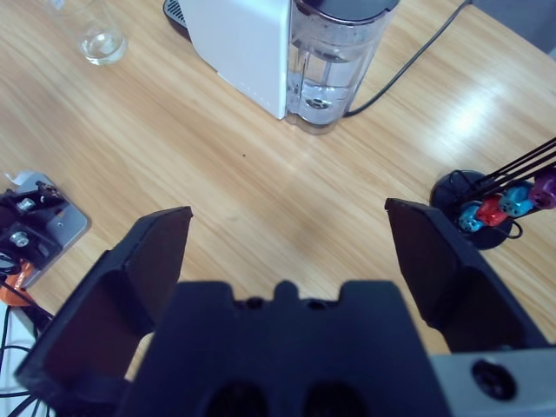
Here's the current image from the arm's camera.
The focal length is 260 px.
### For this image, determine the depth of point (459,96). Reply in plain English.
39.5 cm or so.

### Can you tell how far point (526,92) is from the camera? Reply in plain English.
Maybe 40.4 cm.

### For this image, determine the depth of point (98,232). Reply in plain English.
About 32.2 cm from the camera.

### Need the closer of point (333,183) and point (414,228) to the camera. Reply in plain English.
Should be point (414,228).

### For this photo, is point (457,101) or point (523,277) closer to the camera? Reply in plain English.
Point (523,277) is nearer.

